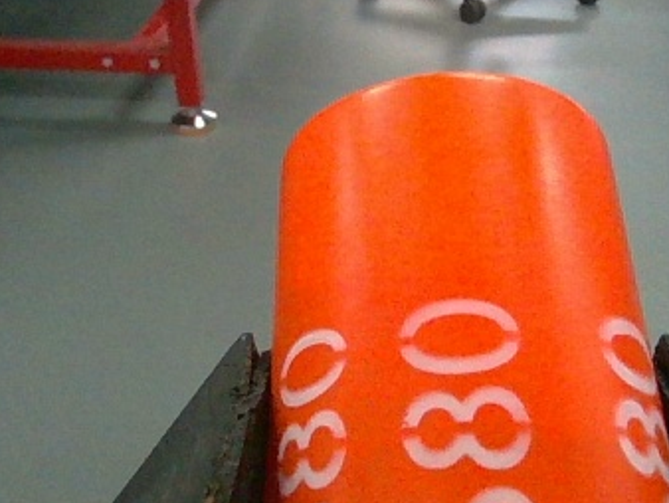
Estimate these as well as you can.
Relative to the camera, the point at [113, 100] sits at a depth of 1530 mm.
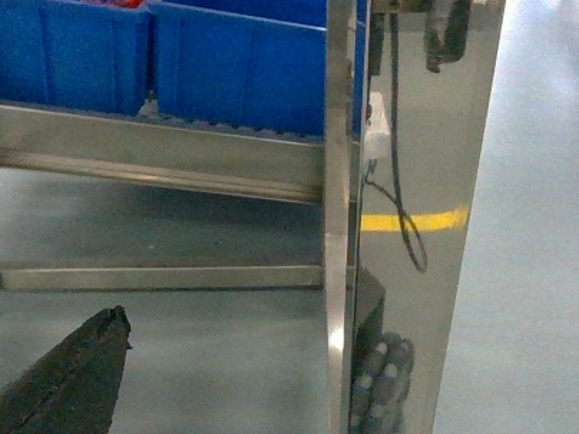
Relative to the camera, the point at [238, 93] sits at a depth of 875 mm.
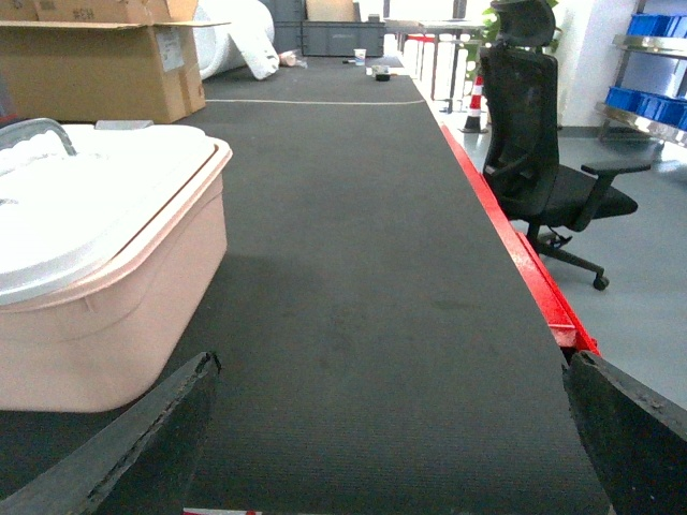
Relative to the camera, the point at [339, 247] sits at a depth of 601 mm.
